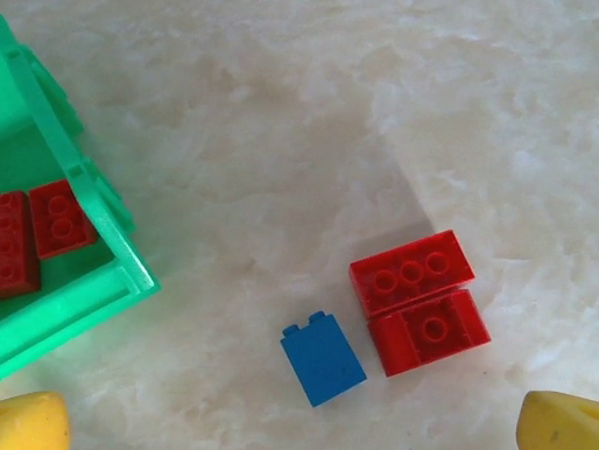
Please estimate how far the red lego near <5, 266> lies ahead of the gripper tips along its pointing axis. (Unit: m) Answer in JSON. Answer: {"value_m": 0.169}
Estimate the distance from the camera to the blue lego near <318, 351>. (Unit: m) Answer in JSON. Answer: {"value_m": 0.239}
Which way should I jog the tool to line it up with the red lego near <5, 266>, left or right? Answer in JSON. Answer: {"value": "left"}
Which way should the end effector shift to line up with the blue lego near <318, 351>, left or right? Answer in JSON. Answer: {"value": "right"}
